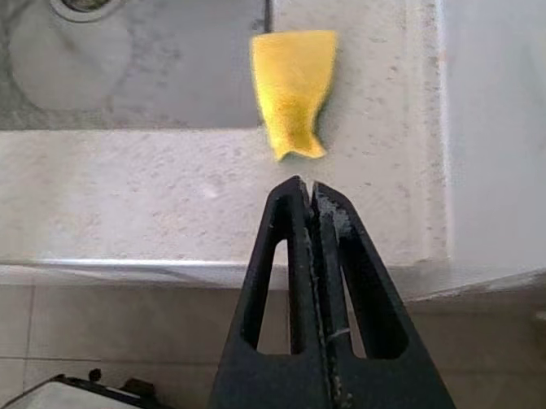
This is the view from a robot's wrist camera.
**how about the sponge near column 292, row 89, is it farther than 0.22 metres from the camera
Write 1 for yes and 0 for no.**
1

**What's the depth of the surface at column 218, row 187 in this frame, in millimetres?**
Approx. 383 millimetres

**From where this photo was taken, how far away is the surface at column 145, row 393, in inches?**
Approx. 51.6 inches

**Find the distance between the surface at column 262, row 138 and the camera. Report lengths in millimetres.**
Approx. 390 millimetres

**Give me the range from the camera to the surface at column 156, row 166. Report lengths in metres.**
Approx. 0.390 metres

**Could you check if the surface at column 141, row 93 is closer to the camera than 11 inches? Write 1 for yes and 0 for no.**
0

